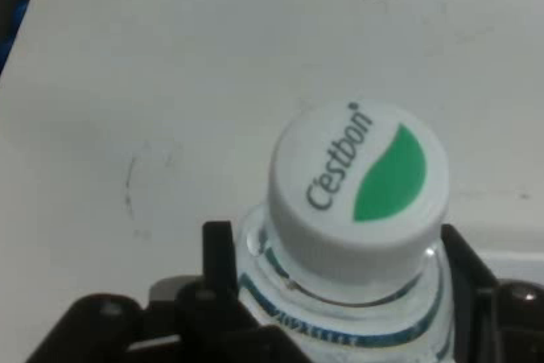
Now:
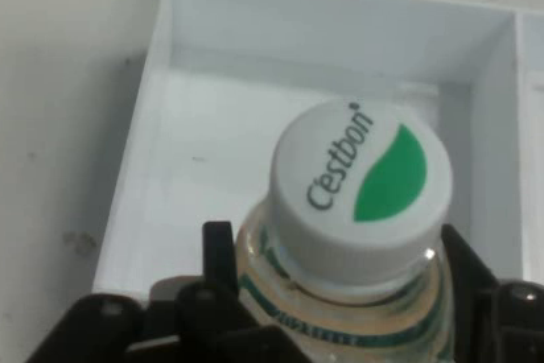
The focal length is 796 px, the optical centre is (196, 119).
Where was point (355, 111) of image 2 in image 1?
moved
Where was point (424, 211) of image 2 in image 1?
moved
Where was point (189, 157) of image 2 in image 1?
out of view
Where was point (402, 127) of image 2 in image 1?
moved
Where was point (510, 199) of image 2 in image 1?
out of view
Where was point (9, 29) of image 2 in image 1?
[21, 307]
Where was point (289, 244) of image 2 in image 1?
moved
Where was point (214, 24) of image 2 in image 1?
hidden
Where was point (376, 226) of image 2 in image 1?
moved
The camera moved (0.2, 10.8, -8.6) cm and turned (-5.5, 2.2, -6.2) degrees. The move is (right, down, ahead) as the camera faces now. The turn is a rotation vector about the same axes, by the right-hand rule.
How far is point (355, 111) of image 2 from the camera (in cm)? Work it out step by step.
Same point in image 1: it moved, so can't triangulate
Depth ≈ 15.6 cm
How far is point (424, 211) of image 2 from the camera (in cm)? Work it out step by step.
Same point in image 1: it moved, so can't triangulate
Depth ≈ 14.1 cm
